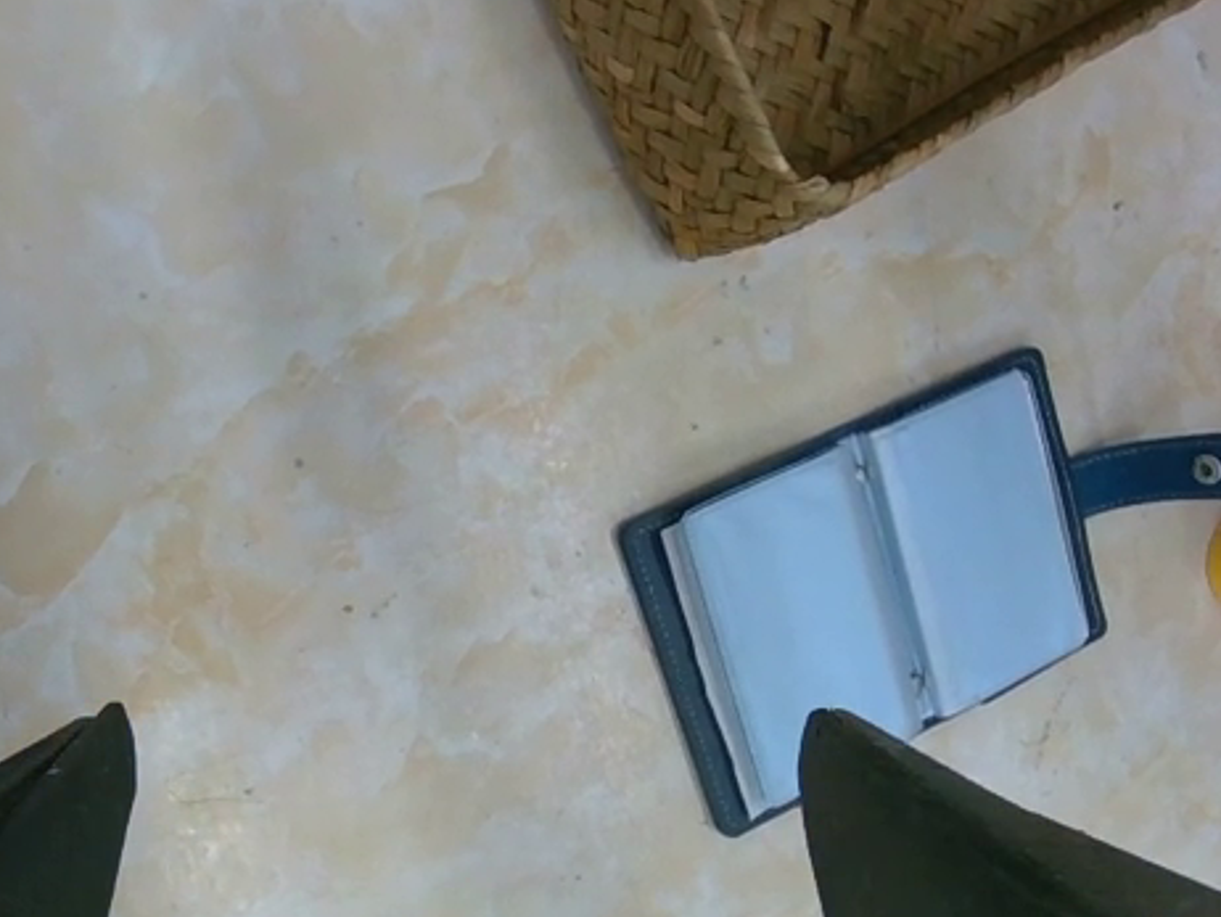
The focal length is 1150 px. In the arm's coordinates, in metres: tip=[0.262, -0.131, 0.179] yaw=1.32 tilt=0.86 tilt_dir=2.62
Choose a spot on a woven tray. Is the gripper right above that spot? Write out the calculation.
Woven tray: pixel (791, 75)
Spot straight below the gripper: (276, 634)
Error right in the picture: about 0.150 m
Error up in the picture: about 0.162 m
Picture right, in the arm's axes = (cos(yaw), sin(yaw)) = (cos(1.32), sin(1.32)) = (0.248, 0.969)
Picture up, in the arm's axes = (-sin(yaw), cos(yaw)) = (-0.969, 0.248)
Move = error right * picture right + error up * picture up = 0.150 * (0.248, 0.969) + 0.162 * (-0.969, 0.248) = (-0.120, 0.186) m
Target = tip + move = (0.262, -0.131) + (-0.120, 0.186) = (0.142, 0.055) m
Length of the move = sqrt((-0.120)^2 + 0.186^2) = 0.221 m
Lined up (within 0.02 m)? 0.221 >= 0.02, so no
